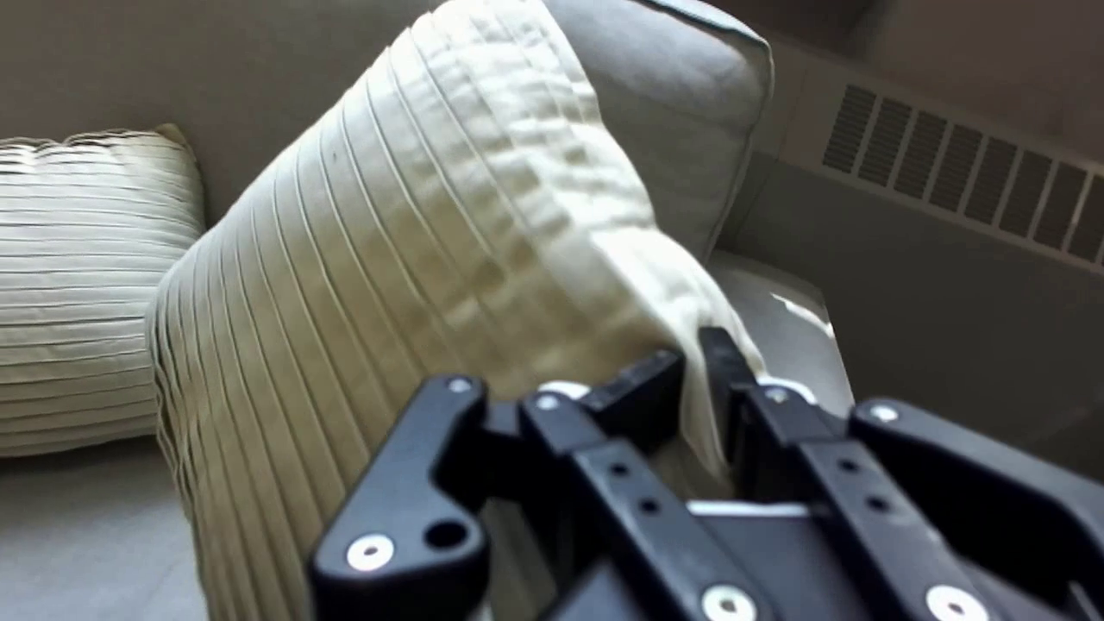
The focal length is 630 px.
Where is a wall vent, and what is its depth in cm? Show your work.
Location: (948, 168)
Edges: (959, 214), (988, 134)
Size in the image = √((988 - 959)² + (214 - 134)²) = 85 px
Real size ≈ 10.7 cm
Distance = focal length × real size / size in the image = 630 × 10.7 / 85 = 79.3 cm
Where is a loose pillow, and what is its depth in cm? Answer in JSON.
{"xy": [87, 311], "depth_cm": 46.7}
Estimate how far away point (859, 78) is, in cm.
81.1
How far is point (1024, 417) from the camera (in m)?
1.018
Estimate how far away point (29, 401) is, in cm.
45.4
